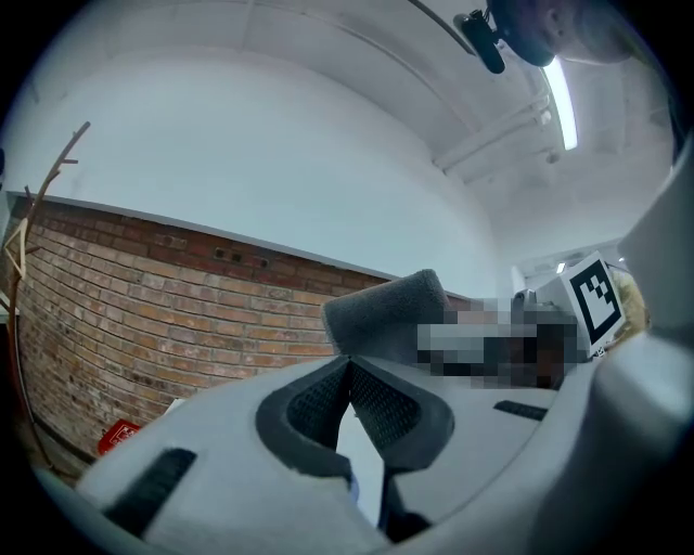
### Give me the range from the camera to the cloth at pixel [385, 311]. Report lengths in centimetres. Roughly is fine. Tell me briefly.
About 14 cm from the camera.

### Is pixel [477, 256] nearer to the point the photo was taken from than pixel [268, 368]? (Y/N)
N

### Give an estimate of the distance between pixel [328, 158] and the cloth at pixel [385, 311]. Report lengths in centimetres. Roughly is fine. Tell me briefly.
Around 90 cm, point to point.

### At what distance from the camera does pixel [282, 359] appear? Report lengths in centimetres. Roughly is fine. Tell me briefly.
Its depth is about 64 cm.

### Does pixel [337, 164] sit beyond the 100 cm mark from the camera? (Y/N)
N

